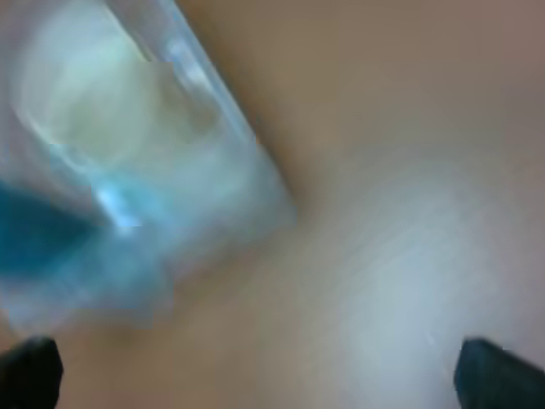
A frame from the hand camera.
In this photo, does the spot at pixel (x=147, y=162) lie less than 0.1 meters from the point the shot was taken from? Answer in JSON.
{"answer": false}
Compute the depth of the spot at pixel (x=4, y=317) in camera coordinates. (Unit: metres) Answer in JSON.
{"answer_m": 0.533}
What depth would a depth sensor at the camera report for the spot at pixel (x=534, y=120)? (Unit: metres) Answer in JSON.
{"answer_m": 0.336}
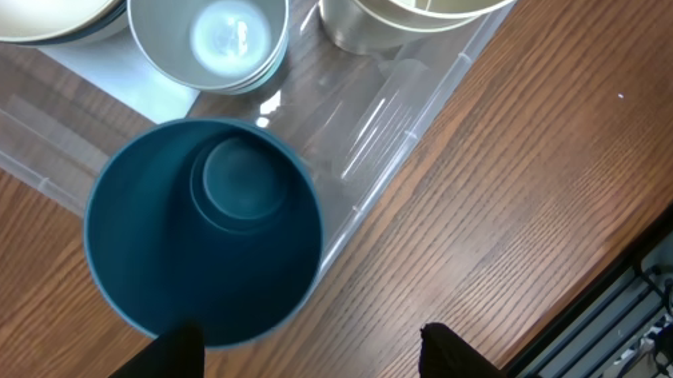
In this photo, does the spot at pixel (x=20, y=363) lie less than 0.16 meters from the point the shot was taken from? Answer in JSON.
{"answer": false}
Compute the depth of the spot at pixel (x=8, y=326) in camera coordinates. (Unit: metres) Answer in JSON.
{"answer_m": 0.363}
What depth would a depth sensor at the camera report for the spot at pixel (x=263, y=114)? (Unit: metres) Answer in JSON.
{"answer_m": 0.357}
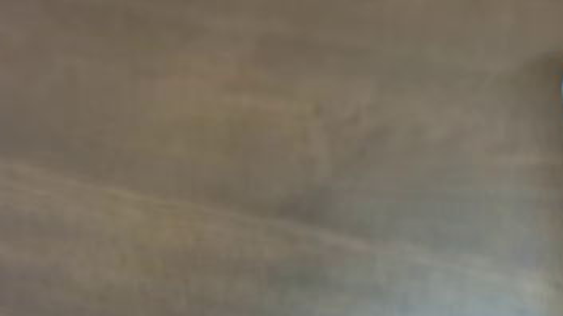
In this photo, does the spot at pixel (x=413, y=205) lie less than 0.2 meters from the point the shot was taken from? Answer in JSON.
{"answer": false}
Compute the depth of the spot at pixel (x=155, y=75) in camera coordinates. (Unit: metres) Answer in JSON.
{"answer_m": 0.504}
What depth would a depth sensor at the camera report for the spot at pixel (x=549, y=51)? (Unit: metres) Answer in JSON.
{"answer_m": 0.512}
